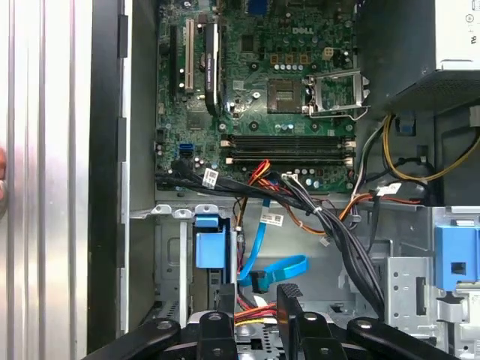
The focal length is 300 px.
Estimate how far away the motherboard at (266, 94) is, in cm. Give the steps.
True span ≈ 24.4 cm
Edge pixels: (158, 91), (361, 97)
Span in pixels = √((361 - 158)² + (97 - 91)²) = 203 px
Distance from the camera = focal length × true span / span in pixels = 300 × 24.4 / 203 = 36.1 cm
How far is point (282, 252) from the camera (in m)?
0.38
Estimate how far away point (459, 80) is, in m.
0.25
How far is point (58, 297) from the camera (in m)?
0.38
